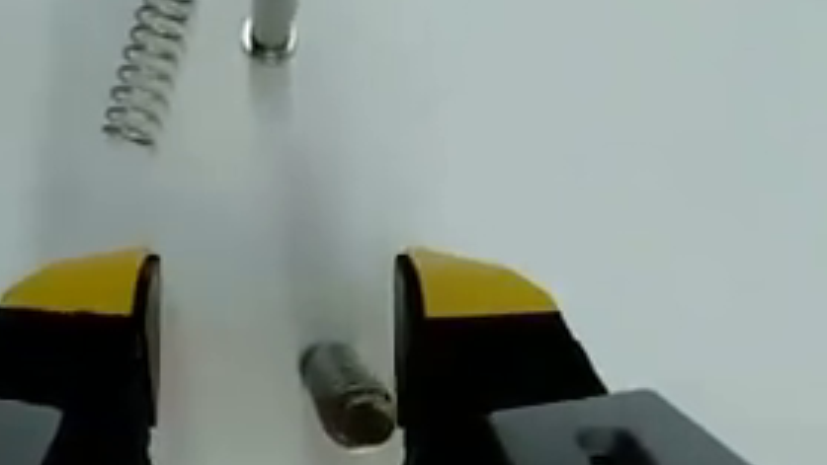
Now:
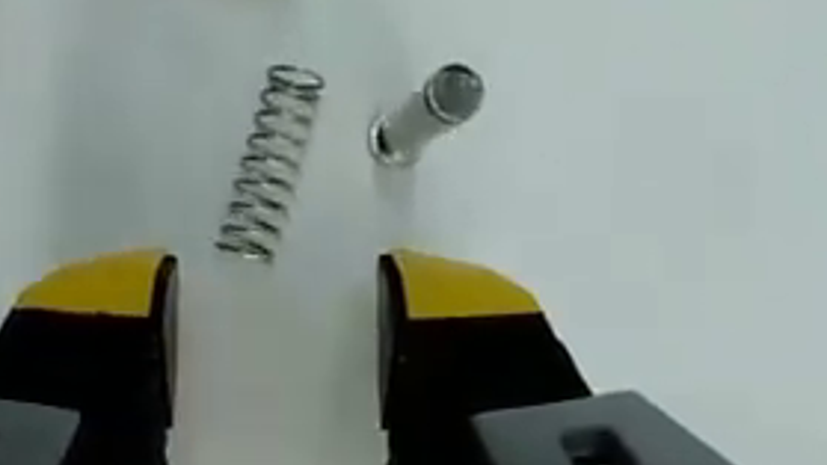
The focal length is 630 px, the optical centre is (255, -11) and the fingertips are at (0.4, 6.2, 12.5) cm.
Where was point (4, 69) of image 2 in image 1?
out of view
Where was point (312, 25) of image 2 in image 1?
out of view
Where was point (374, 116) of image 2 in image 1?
[247, 14]
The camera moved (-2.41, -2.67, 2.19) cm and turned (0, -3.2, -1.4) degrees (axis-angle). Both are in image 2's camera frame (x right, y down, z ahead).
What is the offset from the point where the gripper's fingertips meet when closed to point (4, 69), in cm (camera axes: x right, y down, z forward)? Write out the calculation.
In image 1: out of view, so can't triangulate
Estimated depth ≈ 17.5 cm
Right of the camera ≈ -7.4 cm
Down from the camera ≈ 2.4 cm
From the fingertips = (right, down, depth) - fingertips = (-7.4, 2.4, 17.5) - (0.4, 6.2, 12.5) = (-7.8, -3.8, 5.0) cm
Is that point where the fingertips would close? no
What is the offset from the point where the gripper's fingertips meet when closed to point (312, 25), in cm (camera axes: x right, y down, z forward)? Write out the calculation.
In image 1: out of view, so can't triangulate
Estimated depth ≈ 18.1 cm
Right of the camera = (x - centre x) × depth / focal length = (312 - 255) × 18.1 / 630 = 1.6 cm
Down from the camera = (y - centre y) × depth / focal length = (25 - (-11)) × 18.1 / 630 = 1.0 cm
From the fingertips = (right, down, depth) - fingertips = (1.6, 1.0, 18.1) - (0.4, 6.2, 12.5) = (1.2, -5.2, 5.6) cm
Is that point where the fingertips would close? no
